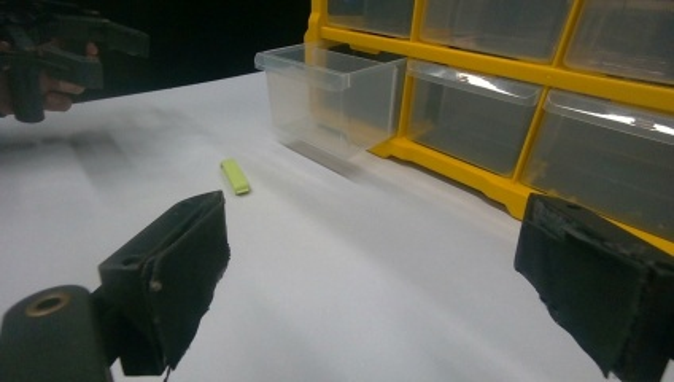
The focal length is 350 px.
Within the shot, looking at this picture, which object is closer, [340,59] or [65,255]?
[65,255]

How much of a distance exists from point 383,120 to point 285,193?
4.65 inches

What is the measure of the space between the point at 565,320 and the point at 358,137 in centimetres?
25.4

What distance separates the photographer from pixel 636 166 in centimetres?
22.8

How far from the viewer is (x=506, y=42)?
25.9 cm

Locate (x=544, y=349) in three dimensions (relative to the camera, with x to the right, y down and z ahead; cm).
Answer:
(11.4, 8.7, 18.9)

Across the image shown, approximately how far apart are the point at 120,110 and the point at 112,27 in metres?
0.166

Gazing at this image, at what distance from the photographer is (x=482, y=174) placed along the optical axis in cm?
30.4

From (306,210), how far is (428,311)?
0.428 feet

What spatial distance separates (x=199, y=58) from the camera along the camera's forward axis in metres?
0.610

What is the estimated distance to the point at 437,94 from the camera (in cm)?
31.5

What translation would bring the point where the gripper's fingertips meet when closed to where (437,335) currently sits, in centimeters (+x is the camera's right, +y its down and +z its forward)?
(4.9, 7.6, 8.4)

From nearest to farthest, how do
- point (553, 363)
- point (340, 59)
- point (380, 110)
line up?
1. point (553, 363)
2. point (380, 110)
3. point (340, 59)

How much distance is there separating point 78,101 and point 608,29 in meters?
0.634

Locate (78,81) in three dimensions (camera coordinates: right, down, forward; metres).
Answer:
(-0.212, -0.089, 0.282)

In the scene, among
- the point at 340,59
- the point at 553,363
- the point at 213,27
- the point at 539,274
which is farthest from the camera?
the point at 213,27

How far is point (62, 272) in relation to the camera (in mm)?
231

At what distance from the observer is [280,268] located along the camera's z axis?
0.238m

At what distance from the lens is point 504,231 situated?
0.899 feet

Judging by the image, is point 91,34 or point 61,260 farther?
point 91,34

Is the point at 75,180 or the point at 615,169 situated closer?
the point at 615,169

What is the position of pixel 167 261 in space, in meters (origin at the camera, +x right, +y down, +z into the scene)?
(-0.033, 0.014, 0.067)

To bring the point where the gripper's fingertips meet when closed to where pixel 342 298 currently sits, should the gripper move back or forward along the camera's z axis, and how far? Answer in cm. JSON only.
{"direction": "forward", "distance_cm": 10.4}

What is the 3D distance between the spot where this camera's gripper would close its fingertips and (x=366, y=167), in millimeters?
249

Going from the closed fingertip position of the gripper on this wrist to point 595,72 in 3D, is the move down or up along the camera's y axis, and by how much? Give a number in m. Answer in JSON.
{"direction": "up", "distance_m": 0.084}

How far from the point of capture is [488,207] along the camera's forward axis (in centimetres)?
30.2

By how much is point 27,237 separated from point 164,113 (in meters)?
0.259
